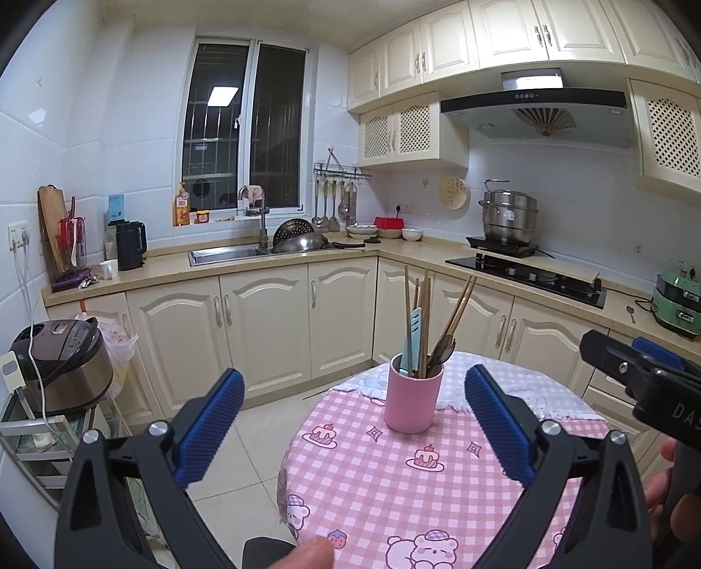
Can you tell how far the point at (x=301, y=456) is from the camera, in metres? Format: JSON
Answer: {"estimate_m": 0.332}
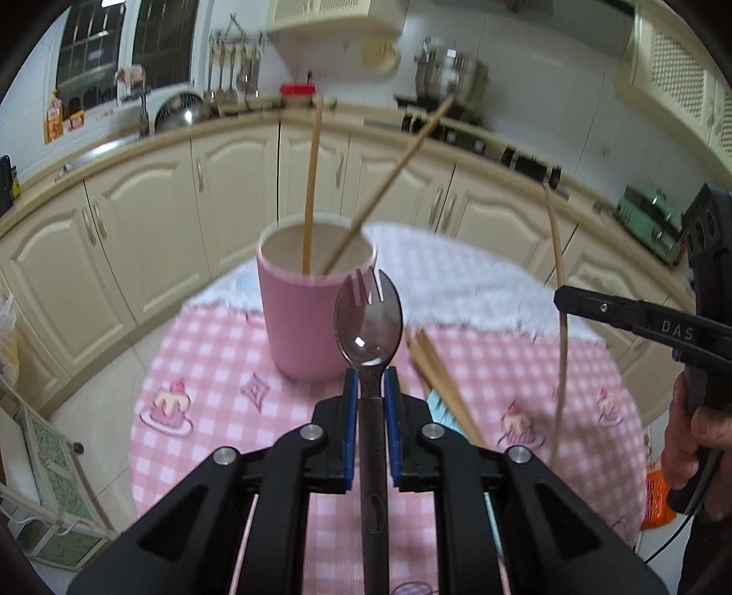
Can you tell how far the point at (x=265, y=90) is from the camera, in metres? Format: JSON
Answer: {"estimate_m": 1.302}
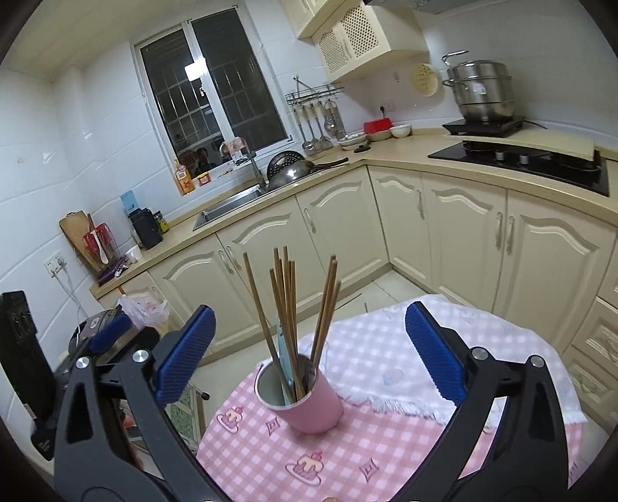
Can you tell how far the point at (x=250, y=243) is from the camera, in metres? Format: JSON
Answer: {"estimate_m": 1.156}
